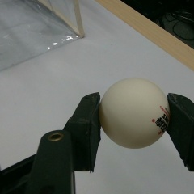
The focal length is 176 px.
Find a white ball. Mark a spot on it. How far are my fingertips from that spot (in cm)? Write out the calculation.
Where the fingertips would meet: pixel (133, 107), depth ≈ 11.2 cm
White ball: pixel (134, 111), depth ≈ 8.0 cm
Forward = object depth − fingertip depth = 8.0 − 11.2 = -3.2 cm
Right of the fingertips ≈ -0.2 cm
Down from the fingertips ≈ 0.0 cm
Distance = √(forward² + right² + down²) = √((-3.2)² + (-0.2)² + 0.0²) = 3.2 cm
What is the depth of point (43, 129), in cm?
24.4
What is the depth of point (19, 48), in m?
0.33
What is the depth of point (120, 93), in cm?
8.6
